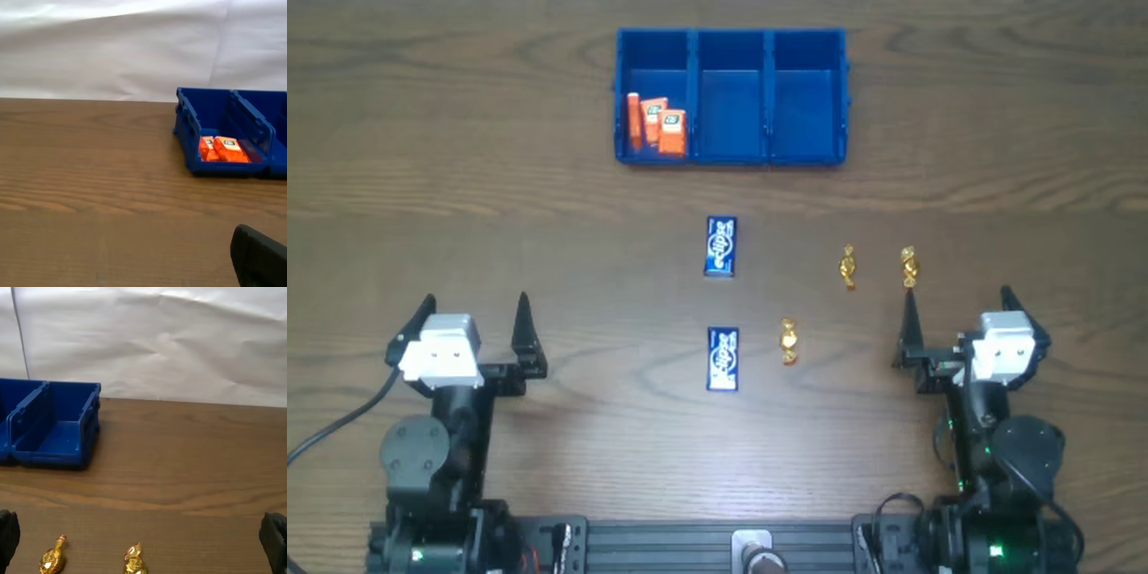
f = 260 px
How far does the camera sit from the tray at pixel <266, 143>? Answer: 0.379 metres
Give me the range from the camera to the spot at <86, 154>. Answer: 0.411 metres
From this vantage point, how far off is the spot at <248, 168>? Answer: 0.384 metres
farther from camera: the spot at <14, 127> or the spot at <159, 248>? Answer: The spot at <14, 127>
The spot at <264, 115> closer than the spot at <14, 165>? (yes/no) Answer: No
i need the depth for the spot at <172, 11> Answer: 0.518 metres
